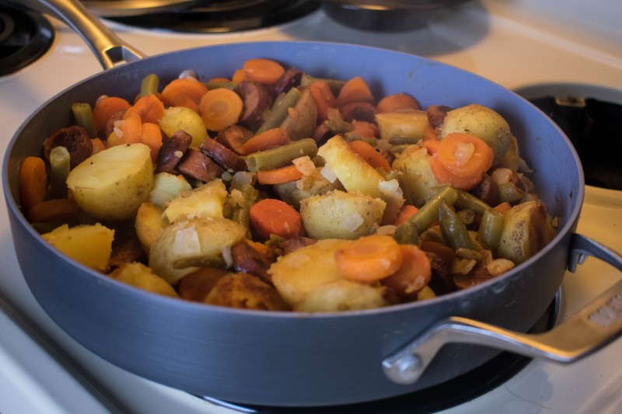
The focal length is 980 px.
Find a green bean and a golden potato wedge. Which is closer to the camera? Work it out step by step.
Green bean: at (281, 154), depth ≈ 57.8 cm
Golden potato wedge: at (193, 246), depth ≈ 48.8 cm
Depths: 48.8 < 57.8
Closer: golden potato wedge
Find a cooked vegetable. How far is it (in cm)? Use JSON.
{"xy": [113, 182], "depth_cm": 53.2}
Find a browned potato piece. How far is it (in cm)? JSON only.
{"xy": [245, 293], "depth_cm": 45.3}
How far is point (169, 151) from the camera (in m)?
0.568
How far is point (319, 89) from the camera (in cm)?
65.4
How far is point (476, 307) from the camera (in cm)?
43.9
